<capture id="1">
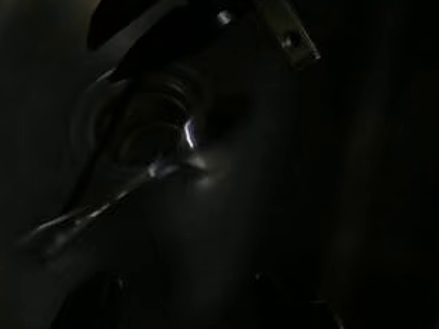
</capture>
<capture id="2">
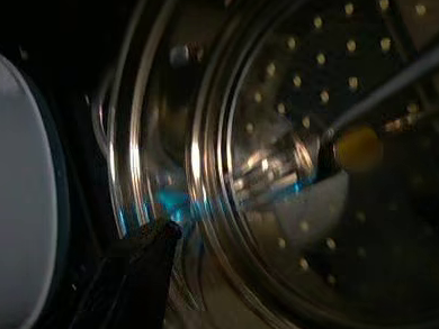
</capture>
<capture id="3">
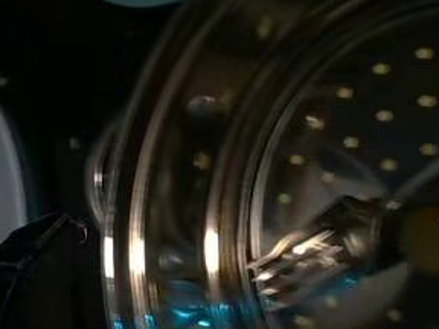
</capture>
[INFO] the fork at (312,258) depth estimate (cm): 20.7
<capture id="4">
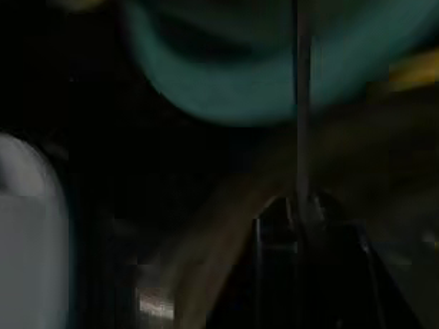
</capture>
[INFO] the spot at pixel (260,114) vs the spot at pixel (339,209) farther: spot at pixel (260,114)
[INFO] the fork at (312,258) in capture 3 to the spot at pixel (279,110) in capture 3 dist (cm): 5.2
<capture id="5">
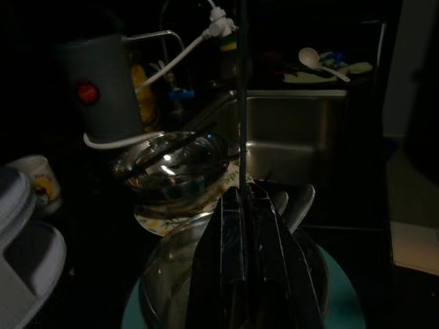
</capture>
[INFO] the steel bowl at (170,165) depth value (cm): 43.6
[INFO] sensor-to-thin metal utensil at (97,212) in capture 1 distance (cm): 37.3
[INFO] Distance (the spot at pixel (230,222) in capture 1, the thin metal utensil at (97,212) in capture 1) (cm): 8.7
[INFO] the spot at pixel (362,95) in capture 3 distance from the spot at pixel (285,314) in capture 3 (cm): 7.9
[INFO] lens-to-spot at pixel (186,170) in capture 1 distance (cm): 38.9
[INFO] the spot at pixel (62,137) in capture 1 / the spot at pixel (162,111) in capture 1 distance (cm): 7.3
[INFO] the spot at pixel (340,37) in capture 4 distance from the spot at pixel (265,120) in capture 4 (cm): 4.7
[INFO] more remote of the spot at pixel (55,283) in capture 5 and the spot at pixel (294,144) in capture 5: spot at pixel (294,144) in capture 5
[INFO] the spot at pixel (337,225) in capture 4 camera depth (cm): 9.2
